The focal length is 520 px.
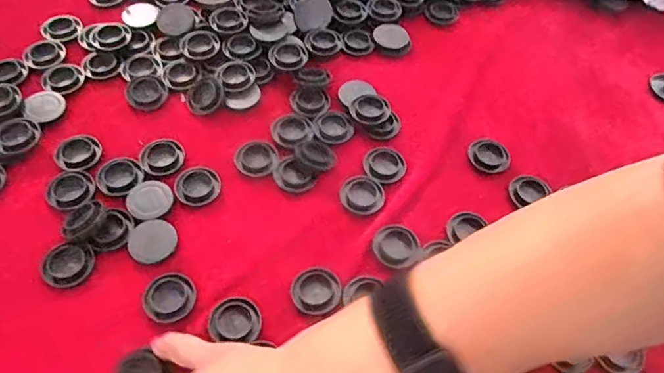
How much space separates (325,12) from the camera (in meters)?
0.49

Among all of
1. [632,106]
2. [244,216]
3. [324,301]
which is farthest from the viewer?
[632,106]

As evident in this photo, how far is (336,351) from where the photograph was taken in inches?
9.04

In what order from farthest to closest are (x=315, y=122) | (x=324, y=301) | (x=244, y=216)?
(x=315, y=122), (x=244, y=216), (x=324, y=301)

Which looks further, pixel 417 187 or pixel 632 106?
pixel 632 106

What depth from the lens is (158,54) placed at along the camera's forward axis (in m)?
0.46

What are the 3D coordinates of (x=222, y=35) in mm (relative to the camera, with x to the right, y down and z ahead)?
(-98, -136, 463)

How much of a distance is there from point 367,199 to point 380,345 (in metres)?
0.18

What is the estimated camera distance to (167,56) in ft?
1.49

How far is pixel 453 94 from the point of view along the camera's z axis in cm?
45.8

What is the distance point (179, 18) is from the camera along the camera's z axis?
1.548 ft

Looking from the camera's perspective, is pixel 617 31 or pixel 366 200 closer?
pixel 366 200

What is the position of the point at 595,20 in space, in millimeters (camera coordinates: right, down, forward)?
(268, -169, 526)

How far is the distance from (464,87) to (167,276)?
29.9cm

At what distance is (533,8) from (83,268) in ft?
1.57

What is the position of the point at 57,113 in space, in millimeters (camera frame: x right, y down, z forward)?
(-221, -58, 417)

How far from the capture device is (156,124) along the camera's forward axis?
42.0 centimetres

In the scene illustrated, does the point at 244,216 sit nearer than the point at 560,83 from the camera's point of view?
Yes

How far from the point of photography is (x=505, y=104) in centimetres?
46.0

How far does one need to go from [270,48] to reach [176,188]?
156 millimetres

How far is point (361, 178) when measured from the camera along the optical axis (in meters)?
0.40

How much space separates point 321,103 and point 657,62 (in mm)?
332

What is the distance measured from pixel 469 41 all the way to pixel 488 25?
0.109 ft
